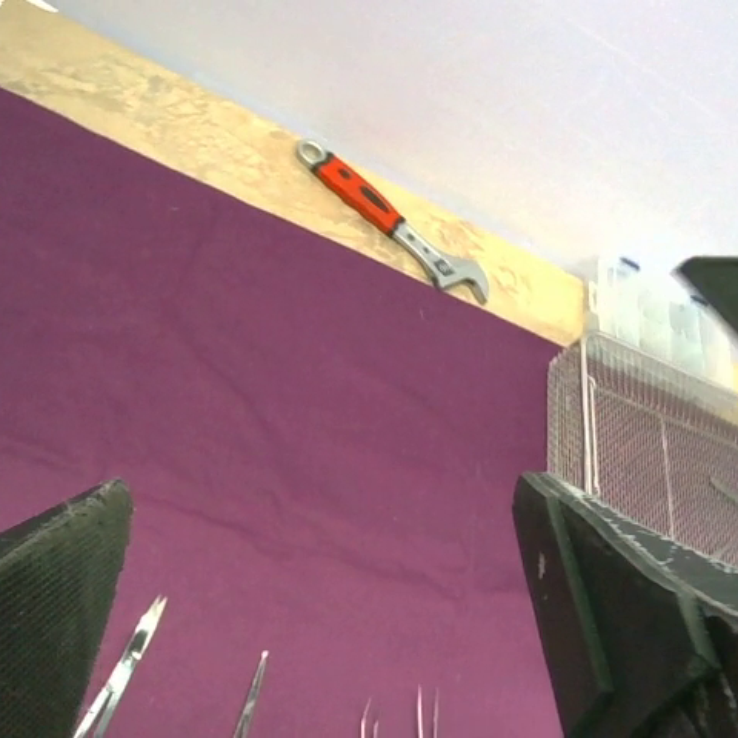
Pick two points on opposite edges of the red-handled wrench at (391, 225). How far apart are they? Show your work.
True size ≈ 25.1 cm
Edges: (297, 153), (486, 298)
Size in pixels = √((486 - 297)² + (298 - 153)²) = 238 px
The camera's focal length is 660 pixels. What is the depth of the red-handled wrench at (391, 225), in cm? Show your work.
Depth = focal length × true size / size in pixels = 660 × 25.1 / 238 = 69.6 cm
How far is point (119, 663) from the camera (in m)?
0.43
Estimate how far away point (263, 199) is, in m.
0.64
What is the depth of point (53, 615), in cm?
10.5
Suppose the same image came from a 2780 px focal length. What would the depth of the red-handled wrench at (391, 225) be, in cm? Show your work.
Depth = focal length × true size / size in pixels = 2780 × 25.1 / 238 = 293.2 cm
